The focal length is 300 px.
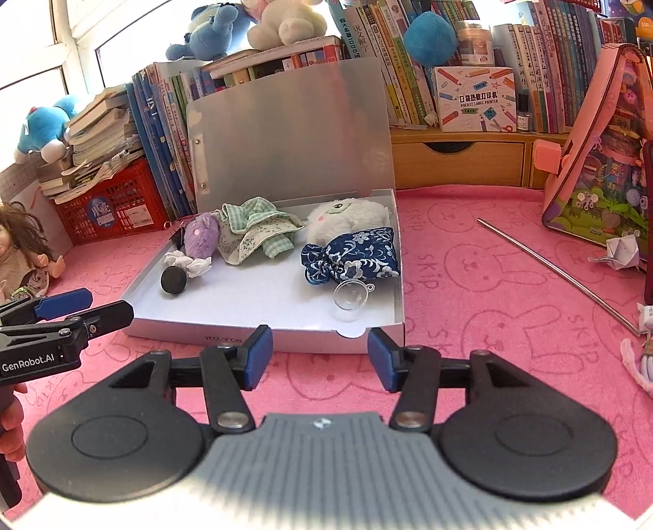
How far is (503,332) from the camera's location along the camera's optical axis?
0.21 m

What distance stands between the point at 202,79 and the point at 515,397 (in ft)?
1.75

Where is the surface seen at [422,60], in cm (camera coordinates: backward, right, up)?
(-34.2, 13.9, 27.7)

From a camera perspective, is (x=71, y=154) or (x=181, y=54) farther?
(x=71, y=154)

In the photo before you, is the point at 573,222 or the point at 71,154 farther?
the point at 71,154

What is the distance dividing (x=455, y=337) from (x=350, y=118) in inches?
11.88

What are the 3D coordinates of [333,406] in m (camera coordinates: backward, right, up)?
(-0.196, 0.007, -0.103)

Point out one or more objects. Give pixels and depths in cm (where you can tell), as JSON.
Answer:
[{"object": "doll", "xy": [21, 253]}, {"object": "folded paper", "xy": [623, 253]}, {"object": "dome", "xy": [351, 298], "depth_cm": 27.7}, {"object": "pink toy house", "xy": [604, 163]}, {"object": "steel rod", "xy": [552, 268], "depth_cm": 24.8}]

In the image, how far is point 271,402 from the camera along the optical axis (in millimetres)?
204

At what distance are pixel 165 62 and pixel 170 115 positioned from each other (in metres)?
0.10

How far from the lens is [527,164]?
1.181 ft

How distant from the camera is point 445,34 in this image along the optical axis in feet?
0.98

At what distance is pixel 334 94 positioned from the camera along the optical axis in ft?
1.21

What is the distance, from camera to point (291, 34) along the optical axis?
14.23 inches

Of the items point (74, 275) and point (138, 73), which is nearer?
point (138, 73)

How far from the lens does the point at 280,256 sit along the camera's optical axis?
0.36m

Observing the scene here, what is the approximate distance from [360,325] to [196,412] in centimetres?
15.5

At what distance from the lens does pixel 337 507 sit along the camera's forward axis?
1.37 inches
